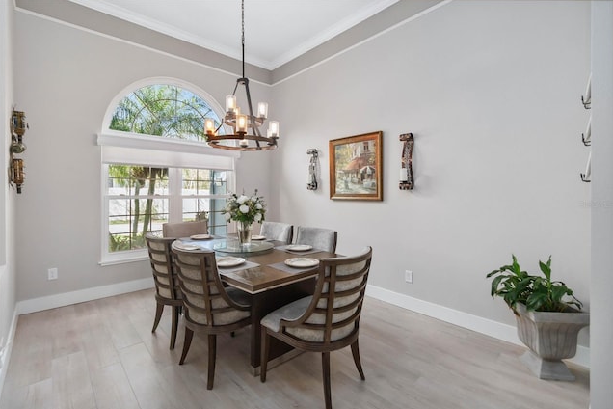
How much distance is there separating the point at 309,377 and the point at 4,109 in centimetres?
302

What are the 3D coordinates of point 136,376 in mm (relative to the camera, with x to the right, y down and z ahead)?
(-1219, 1232, 2099)

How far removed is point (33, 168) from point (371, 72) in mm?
4041

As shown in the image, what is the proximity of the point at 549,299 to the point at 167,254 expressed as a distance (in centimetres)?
292

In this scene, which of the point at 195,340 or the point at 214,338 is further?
the point at 195,340

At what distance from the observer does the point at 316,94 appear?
4.45 metres

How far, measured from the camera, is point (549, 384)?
2.04 meters

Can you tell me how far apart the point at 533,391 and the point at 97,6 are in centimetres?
564

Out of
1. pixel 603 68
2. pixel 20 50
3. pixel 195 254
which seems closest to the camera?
pixel 603 68

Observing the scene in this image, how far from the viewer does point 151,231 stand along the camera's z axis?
4.14 meters

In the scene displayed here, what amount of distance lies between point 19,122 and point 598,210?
4121 millimetres

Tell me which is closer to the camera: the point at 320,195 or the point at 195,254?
the point at 195,254

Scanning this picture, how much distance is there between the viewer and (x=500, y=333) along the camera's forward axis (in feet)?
8.76

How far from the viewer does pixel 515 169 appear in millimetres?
2606

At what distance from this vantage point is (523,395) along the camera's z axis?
6.36 feet

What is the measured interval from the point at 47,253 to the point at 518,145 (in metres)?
4.95

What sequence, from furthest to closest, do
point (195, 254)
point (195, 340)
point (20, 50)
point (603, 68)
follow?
point (20, 50) > point (195, 340) > point (195, 254) > point (603, 68)

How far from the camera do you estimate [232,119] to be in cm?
268

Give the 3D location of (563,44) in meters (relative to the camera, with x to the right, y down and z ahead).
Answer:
(2.04, -1.27, 2.34)

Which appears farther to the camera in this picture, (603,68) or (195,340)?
(195,340)

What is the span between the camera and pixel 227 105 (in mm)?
2802

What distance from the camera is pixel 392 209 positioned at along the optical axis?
139 inches

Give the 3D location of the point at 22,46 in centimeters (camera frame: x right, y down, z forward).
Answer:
(-300, -167, 310)
